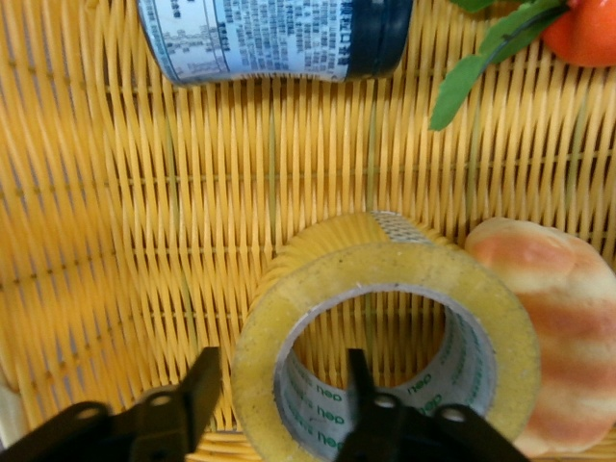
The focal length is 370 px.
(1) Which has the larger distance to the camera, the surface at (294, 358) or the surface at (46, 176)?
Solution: The surface at (294, 358).
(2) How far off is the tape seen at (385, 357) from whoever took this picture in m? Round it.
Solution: 0.19 m.
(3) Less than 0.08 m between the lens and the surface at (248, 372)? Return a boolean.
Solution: False
